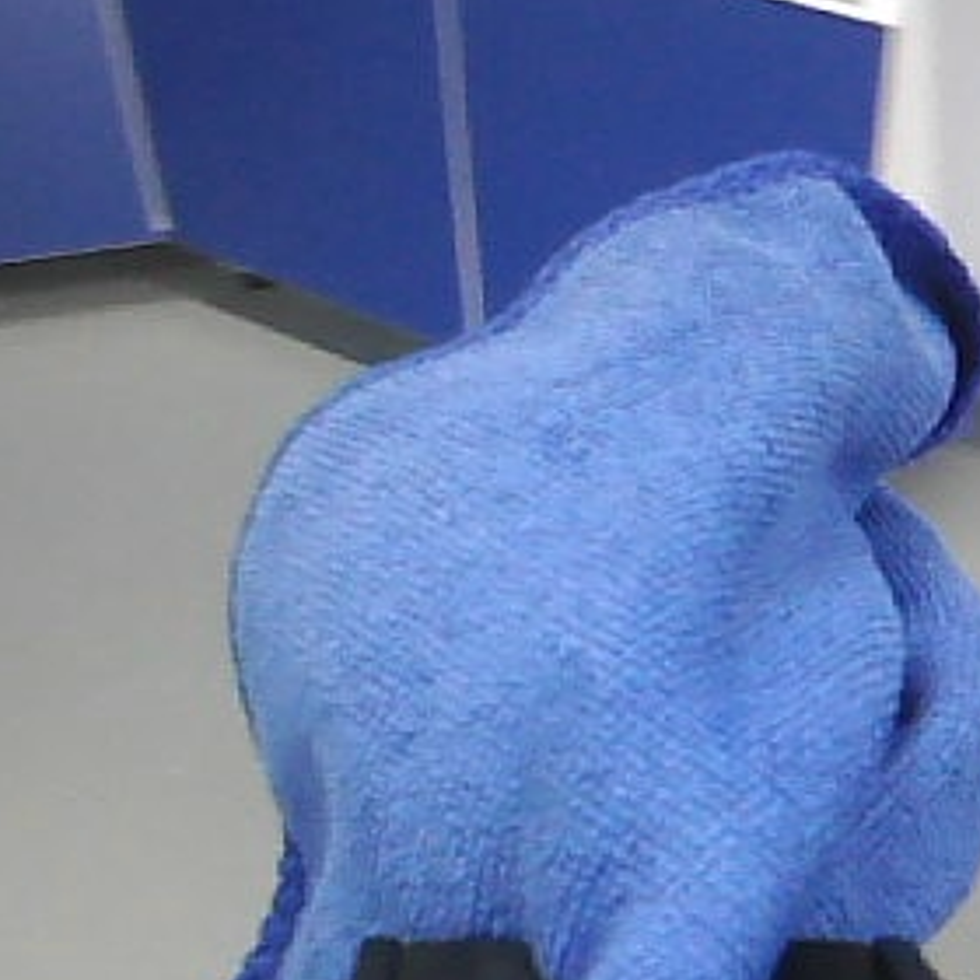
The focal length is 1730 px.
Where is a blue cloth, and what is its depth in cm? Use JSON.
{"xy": [617, 680], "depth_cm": 12.9}
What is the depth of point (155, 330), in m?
1.88
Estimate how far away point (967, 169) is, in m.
1.44
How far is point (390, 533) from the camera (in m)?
0.14
